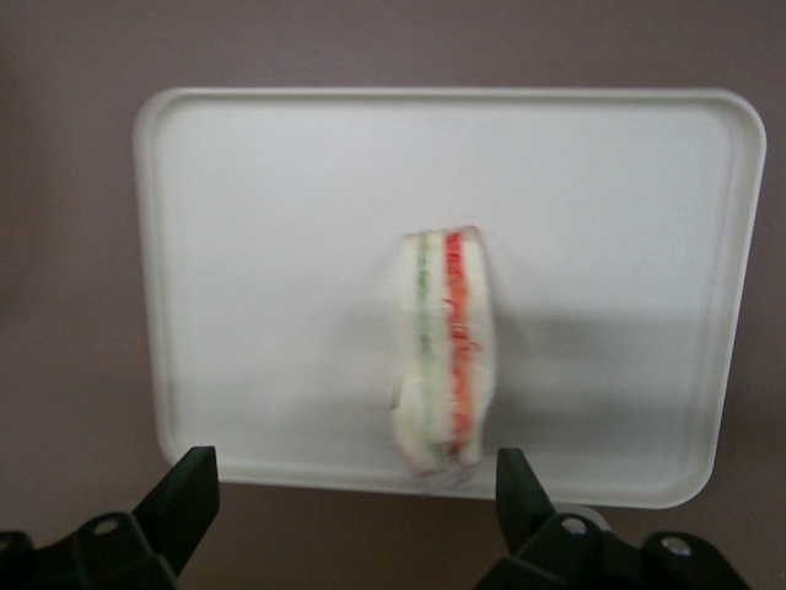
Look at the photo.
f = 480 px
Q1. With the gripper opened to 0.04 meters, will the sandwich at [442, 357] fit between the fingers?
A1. no

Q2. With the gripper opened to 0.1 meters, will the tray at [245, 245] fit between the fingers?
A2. no

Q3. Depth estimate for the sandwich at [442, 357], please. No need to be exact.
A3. Roughly 27 centimeters.

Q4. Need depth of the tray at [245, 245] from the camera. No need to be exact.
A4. The depth is 31 centimeters.

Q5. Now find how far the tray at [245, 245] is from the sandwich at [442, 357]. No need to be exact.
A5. Straight line: 15 centimeters.

